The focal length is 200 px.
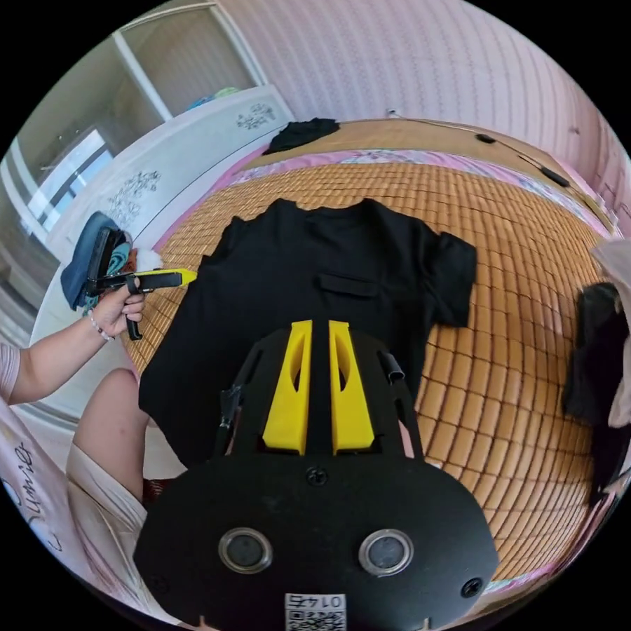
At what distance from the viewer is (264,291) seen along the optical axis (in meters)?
0.33

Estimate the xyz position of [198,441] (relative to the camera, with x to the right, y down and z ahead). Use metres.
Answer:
(-0.185, 0.196, 0.240)

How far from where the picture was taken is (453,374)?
19.0cm

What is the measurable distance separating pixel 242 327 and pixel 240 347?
0.112 ft

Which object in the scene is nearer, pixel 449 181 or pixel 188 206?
pixel 449 181

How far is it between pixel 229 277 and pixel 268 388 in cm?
35.2

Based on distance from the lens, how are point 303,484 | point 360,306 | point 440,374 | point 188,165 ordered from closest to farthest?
point 303,484
point 440,374
point 360,306
point 188,165

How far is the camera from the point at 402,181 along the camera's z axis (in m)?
0.41

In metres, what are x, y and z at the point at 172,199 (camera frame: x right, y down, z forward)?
(-0.790, -0.648, 0.812)

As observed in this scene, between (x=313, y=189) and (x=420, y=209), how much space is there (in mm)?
316

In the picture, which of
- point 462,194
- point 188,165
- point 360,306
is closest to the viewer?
point 360,306

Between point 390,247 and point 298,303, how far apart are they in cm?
17.4

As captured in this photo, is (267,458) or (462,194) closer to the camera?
(267,458)

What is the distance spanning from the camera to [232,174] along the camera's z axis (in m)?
0.98

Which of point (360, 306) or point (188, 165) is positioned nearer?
point (360, 306)

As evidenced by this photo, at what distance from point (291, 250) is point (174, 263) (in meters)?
0.49

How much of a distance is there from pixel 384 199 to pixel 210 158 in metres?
1.18

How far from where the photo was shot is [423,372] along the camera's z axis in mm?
205

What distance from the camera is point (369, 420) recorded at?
0.06 m

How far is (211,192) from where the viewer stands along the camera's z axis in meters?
0.91

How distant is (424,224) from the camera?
30.5 centimetres

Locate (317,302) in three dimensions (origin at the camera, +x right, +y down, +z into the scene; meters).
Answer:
(0.003, -0.019, 0.293)

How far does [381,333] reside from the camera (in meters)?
0.24
